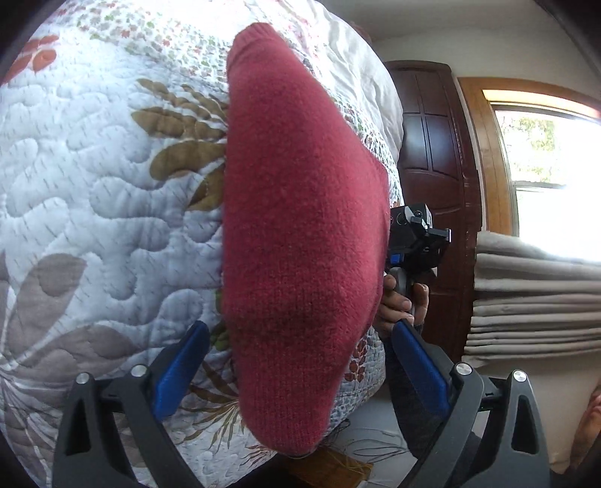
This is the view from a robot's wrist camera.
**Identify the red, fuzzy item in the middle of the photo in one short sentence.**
It is a piece of knitted clothing that looks like a sweater.

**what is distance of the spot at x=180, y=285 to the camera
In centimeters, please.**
11.4 cm or so.

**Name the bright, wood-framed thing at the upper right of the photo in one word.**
Window

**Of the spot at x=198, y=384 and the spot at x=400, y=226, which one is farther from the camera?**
Looks like the spot at x=400, y=226.

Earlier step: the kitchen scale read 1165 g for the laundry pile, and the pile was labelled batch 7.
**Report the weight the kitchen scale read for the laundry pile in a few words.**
1165 g

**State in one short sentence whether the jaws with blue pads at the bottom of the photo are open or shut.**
The jaws are open.

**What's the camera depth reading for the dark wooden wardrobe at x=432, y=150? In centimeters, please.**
89.4 cm or so.

